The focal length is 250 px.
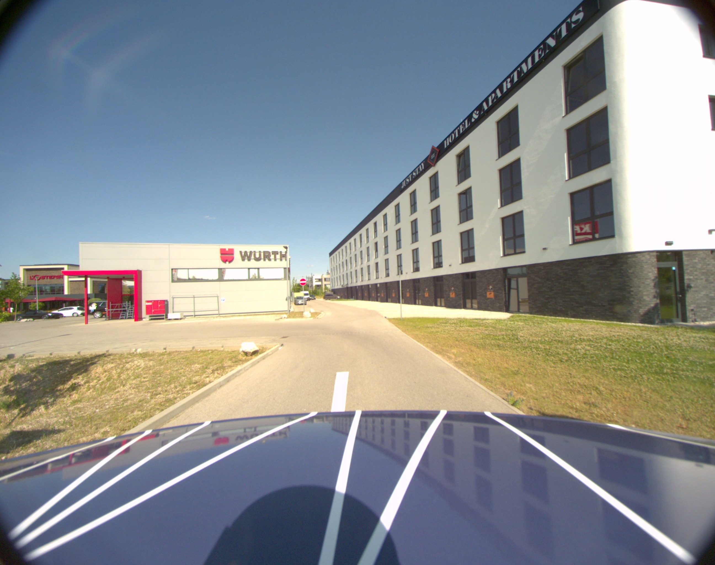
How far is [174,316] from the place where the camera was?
21.0 m

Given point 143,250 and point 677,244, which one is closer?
point 677,244

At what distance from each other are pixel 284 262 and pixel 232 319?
7265 millimetres

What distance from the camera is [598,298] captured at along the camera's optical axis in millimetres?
11189

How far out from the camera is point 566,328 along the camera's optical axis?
986 centimetres

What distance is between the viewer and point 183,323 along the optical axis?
1905 centimetres

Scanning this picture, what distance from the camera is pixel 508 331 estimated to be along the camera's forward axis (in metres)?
9.89

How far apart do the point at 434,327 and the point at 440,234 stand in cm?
1307

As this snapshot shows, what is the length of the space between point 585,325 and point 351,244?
156 feet

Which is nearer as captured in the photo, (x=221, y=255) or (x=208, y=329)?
(x=208, y=329)

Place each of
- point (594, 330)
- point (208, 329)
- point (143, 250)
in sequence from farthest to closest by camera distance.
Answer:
point (143, 250)
point (208, 329)
point (594, 330)

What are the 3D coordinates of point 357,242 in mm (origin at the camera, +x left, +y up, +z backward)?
(256, 8852, -51649)

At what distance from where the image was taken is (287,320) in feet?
57.7

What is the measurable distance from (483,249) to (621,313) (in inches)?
330

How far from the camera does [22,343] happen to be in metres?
13.5

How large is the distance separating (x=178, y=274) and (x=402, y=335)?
858 inches

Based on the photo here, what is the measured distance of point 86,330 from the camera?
17.2 meters

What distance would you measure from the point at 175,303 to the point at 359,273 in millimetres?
32232

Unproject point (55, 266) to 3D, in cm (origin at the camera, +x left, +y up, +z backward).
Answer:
(5806, 366, -4796)

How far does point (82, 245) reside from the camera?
810 inches

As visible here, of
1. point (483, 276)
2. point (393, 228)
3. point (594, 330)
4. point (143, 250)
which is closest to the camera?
point (594, 330)

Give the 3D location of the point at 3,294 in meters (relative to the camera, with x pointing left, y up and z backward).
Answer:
(8.21, -0.20, -5.81)

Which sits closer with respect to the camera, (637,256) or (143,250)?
(637,256)
